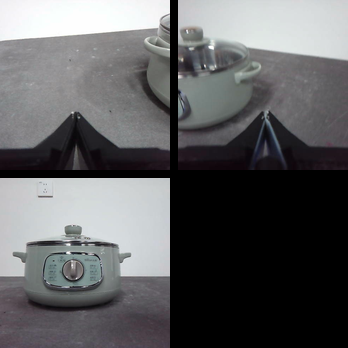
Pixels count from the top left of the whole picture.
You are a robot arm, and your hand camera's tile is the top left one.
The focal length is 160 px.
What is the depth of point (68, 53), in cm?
56.0
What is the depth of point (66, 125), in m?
0.104
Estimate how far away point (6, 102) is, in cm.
34.8
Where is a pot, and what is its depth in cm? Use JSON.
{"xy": [168, 74], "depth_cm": 25.8}
